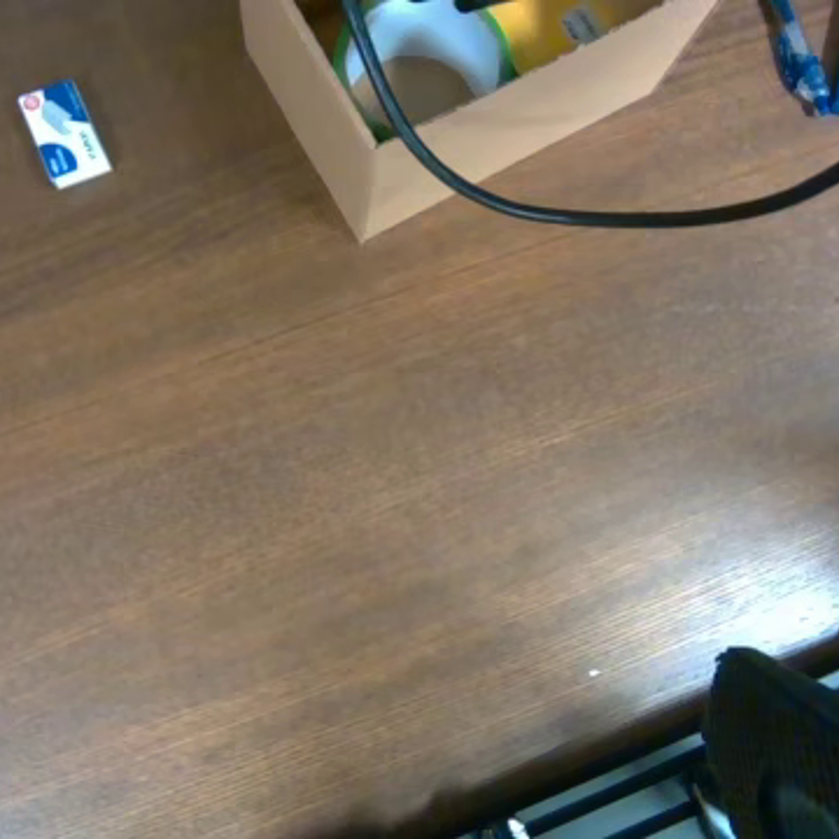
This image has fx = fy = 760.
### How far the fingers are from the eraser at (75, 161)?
Roughly 37.3 centimetres.

